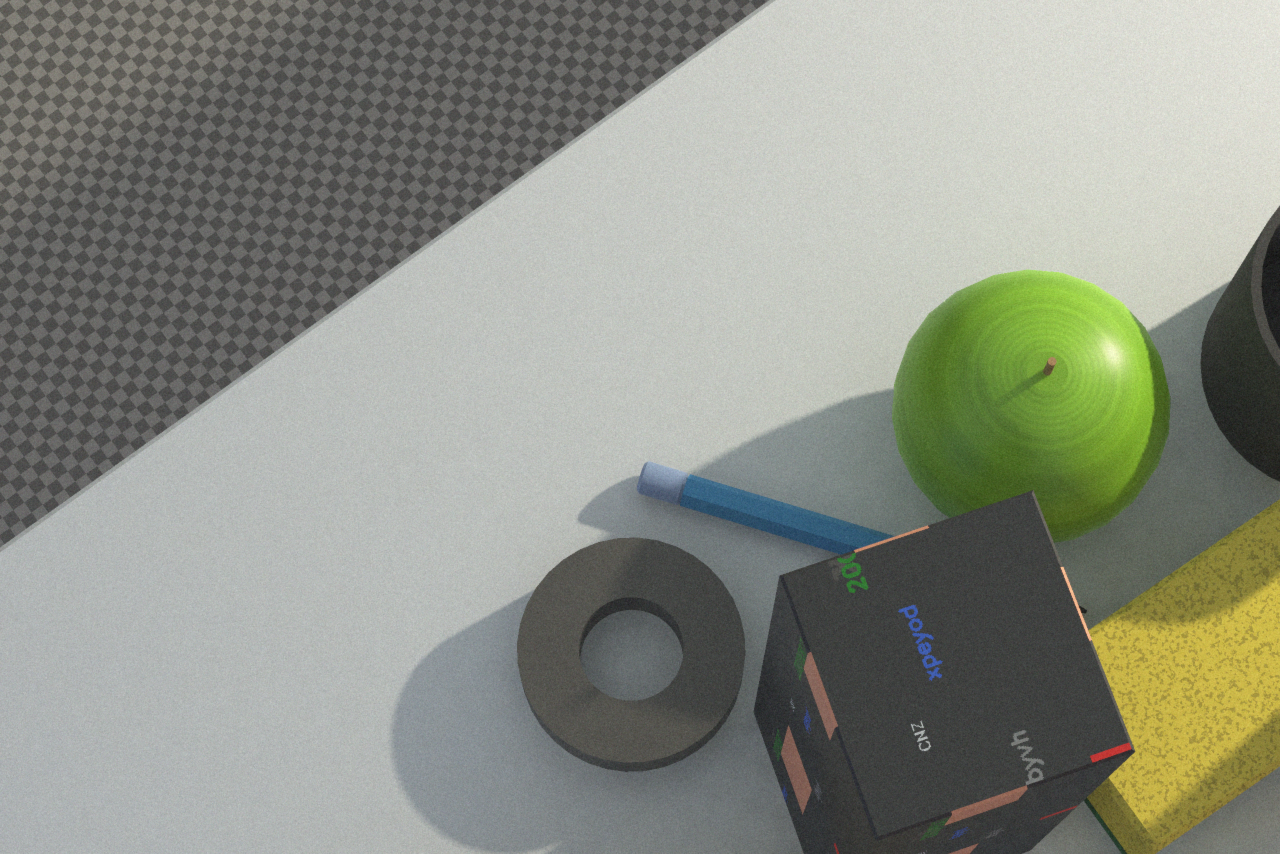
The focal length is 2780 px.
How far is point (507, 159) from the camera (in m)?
1.820
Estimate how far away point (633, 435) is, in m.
0.883
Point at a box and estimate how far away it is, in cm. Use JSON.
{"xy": [937, 691], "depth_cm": 66.2}
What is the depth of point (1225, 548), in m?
0.830
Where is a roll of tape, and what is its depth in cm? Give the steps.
Location: (605, 593)
Edges: (631, 538), (631, 771)
Size in the image = 771 - 538 = 233 px
True size ~ 7.1 cm
Distance from the camera = focal length * true size / size in the image = 2780 * 7.1 / 233 = 84.7 cm
